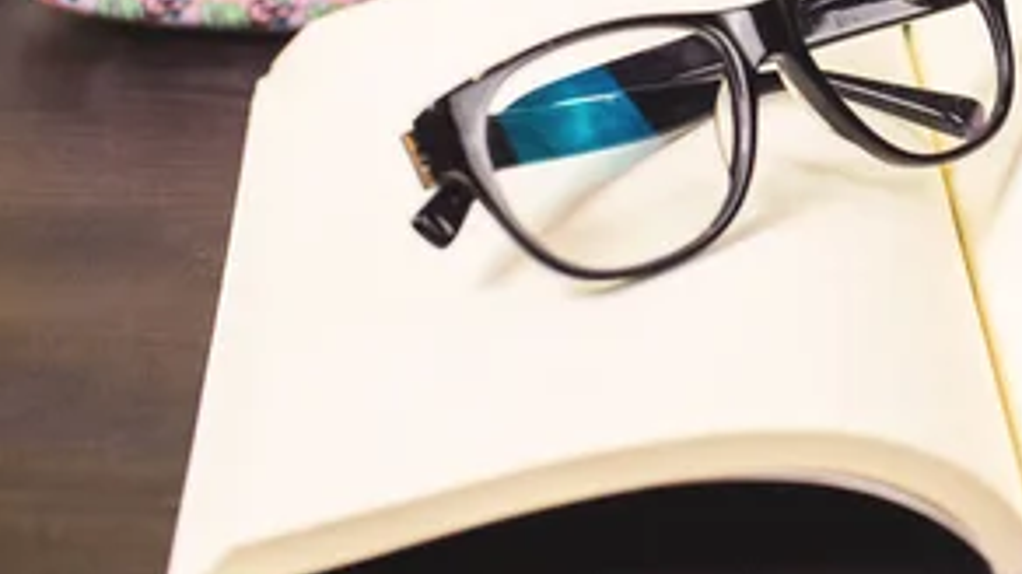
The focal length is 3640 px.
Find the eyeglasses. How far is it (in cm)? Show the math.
Location: (698, 89)
Edges: (418, 215), (1006, 12)
Span in the image = sqrt((1006 - 418)**2 + (215 - 12)**2) = 622 px
Physical span ~ 12.1 cm
Distance from the camera = focal length * physical span / span in the image = 3640 * 12.1 / 622 = 70.8 cm
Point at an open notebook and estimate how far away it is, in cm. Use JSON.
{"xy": [1020, 285], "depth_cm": 68.4}
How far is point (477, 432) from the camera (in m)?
0.641
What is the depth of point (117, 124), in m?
0.786
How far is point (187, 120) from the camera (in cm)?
78.7
